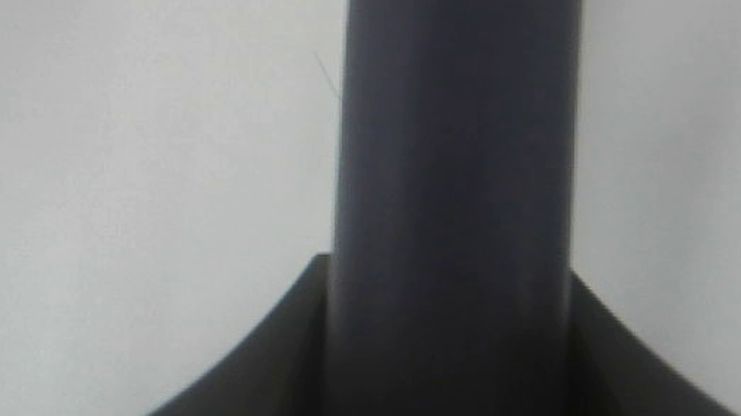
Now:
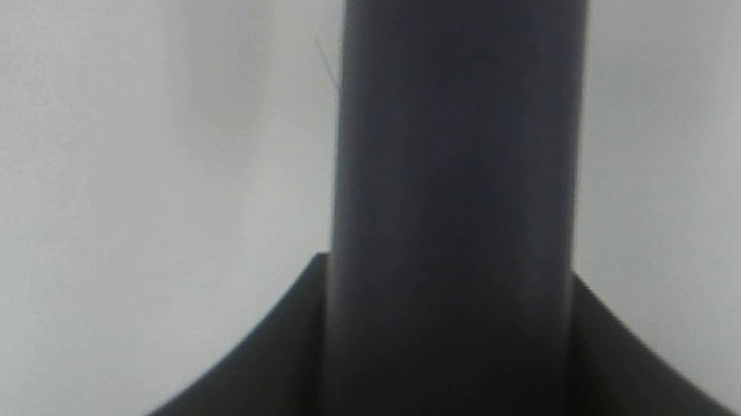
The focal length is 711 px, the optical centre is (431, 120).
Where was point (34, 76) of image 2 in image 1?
[270, 196]
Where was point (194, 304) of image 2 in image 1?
hidden
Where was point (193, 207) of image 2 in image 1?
hidden
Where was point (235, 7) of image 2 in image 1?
hidden
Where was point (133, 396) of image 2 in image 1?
out of view
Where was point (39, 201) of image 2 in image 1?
[253, 284]
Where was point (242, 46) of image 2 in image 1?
hidden
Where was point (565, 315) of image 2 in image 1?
on the gripper
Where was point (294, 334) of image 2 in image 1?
on the gripper
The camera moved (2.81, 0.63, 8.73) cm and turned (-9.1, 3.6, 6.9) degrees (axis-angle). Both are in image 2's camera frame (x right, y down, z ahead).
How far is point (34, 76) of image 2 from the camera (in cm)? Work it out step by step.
Match in image 1: (270, 196)
Lens distortion: small
With the camera's turn undone = (270, 196) rotated by (9.1, -3.6, -6.9) degrees = (227, 105)
Shift in x = 227 - 34 = 193 px
Pixels from centre = 227 - 431 = -204 px
Depth = (focal length · move right - pixels from centre · move ahead) / shift = (711 · 2.81 - (-204) · 8.73) / 193 = (1997.91 - (-1780.92)) / 193 = 3778.83 / 193 = 19.6 cm
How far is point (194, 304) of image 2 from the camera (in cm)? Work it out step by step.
Match in image 1: hidden, so can't triangulate
Estimated depth ≈ 22.9 cm
